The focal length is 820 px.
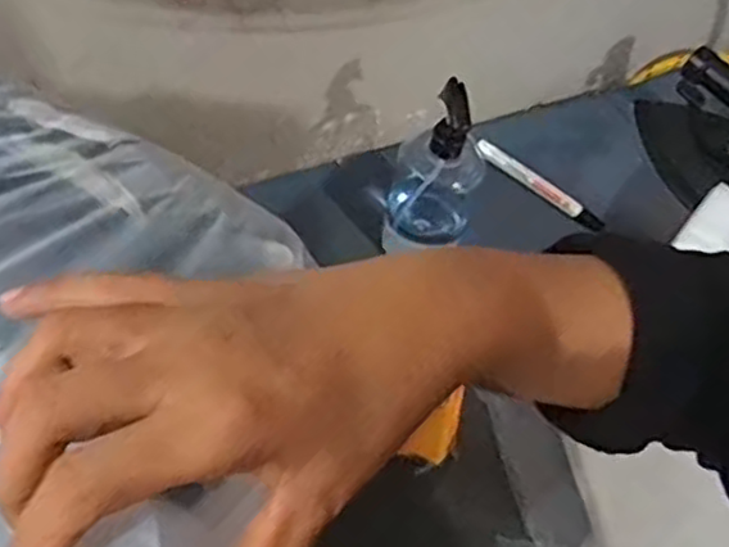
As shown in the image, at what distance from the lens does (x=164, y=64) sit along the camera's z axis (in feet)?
2.083

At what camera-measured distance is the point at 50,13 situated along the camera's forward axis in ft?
1.817

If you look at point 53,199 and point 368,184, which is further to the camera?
point 368,184

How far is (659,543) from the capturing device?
56.7 centimetres

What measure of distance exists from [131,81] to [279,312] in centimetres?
44.3

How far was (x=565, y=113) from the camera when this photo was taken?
2.865ft

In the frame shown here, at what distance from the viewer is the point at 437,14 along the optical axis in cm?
73.0

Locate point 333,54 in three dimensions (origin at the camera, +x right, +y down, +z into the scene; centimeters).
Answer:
(-2.7, -18.8, 70.5)

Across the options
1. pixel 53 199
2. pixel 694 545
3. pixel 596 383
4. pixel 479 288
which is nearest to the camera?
pixel 479 288

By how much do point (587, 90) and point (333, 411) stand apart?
2.497ft

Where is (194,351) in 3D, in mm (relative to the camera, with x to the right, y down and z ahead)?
(-48, 22, 230)

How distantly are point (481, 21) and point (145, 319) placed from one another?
605 millimetres

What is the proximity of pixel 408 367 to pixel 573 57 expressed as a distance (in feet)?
2.282

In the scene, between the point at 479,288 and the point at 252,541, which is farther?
the point at 479,288

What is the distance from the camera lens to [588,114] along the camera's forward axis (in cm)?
87.8

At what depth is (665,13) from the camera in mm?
866

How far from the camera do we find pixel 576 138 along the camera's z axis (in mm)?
850

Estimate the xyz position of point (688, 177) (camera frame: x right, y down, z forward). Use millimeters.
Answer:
(324, -95, 822)

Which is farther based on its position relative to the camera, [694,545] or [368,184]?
[368,184]

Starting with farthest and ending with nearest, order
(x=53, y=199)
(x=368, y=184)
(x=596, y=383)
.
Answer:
(x=368, y=184), (x=53, y=199), (x=596, y=383)

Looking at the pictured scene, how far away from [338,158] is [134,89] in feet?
0.780

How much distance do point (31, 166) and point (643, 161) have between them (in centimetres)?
65.5

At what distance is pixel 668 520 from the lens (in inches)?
22.43
